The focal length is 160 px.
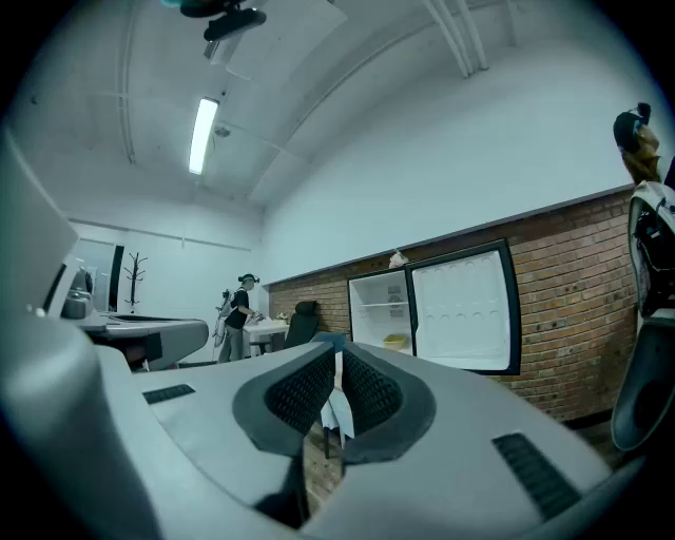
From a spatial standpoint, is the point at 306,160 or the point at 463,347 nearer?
the point at 463,347

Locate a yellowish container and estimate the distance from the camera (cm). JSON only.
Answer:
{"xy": [396, 341], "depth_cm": 91.0}

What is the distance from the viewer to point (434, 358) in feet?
1.810

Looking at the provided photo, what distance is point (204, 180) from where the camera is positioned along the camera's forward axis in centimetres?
230.5

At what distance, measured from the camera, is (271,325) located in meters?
2.210

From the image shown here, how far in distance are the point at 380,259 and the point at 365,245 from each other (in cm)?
18.7

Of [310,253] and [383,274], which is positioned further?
[310,253]

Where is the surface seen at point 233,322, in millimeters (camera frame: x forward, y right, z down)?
(1935, -1460, 753)

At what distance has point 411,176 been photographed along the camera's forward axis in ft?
3.506

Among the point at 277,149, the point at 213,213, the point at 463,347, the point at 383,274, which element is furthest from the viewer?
the point at 213,213

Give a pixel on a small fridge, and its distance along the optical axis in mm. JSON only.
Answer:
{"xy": [381, 317], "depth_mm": 1050}

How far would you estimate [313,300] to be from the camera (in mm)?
1971

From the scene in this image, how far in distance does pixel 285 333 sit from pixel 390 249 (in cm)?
194.7

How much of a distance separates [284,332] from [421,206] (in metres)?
2.407

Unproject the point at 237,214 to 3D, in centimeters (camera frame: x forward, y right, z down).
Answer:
(296.6, -212.8, -114.8)

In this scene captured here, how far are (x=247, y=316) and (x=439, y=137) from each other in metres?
2.995

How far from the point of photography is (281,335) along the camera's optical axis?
7.825ft

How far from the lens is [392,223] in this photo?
3.826ft

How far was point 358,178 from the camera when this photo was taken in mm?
1454
